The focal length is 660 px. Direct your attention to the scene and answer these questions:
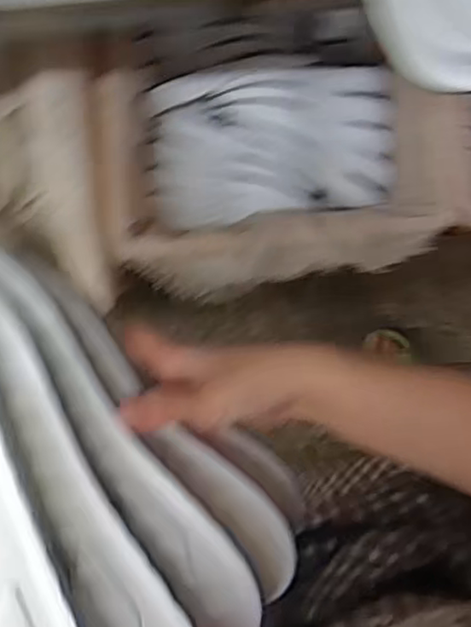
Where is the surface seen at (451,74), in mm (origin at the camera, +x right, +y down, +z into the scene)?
(145, -161, 432)

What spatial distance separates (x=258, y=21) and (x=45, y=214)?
462mm

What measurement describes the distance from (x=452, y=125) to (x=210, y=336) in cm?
68.2

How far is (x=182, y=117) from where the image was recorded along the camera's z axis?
3.504ft

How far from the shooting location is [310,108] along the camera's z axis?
103.1 centimetres

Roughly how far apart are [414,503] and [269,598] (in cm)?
20.5

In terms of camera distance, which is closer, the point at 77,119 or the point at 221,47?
the point at 77,119

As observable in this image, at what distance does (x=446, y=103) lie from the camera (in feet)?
2.860

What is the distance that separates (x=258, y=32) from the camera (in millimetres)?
1009

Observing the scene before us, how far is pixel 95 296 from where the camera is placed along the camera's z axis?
2.836ft

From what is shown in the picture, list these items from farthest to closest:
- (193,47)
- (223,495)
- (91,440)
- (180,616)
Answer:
(193,47) > (223,495) > (91,440) > (180,616)

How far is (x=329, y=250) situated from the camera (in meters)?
0.897

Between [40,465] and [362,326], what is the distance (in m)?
1.141

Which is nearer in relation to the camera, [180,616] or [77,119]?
[180,616]

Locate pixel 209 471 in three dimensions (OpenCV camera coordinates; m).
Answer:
(-0.016, 0.092, 0.396)

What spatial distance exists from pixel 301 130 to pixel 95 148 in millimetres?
360

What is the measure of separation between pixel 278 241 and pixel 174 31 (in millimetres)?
402

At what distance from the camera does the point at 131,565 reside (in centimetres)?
31.6

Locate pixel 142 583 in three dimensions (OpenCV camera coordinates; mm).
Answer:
(-43, 124, 314)

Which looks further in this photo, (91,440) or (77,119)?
(77,119)

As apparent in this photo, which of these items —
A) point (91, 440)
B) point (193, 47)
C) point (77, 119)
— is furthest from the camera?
point (193, 47)

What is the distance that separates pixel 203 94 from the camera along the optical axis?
105.7cm

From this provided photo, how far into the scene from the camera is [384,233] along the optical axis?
88.8 centimetres
